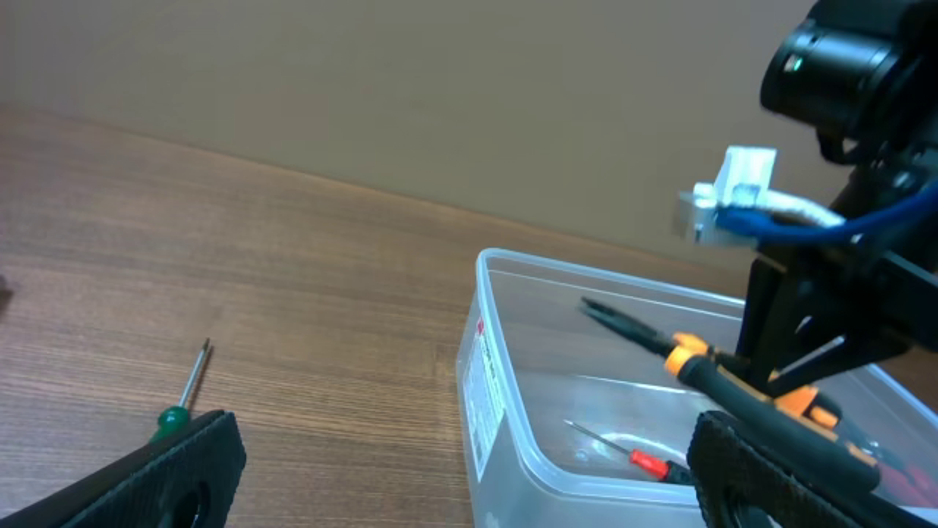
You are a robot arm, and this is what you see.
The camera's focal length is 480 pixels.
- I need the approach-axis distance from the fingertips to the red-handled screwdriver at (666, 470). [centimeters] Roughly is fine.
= 17
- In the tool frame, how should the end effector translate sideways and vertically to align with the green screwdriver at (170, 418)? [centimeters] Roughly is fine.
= left by 16, down by 11
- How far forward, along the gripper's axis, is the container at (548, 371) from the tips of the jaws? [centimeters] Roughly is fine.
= 24
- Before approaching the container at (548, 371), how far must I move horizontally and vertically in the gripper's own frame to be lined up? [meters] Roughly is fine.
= right by 0.07, down by 0.18
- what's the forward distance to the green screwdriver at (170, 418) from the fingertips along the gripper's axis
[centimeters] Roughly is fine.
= 12
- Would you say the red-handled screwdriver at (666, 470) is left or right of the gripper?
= right
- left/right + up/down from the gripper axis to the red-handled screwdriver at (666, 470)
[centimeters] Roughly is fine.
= right by 14, down by 20
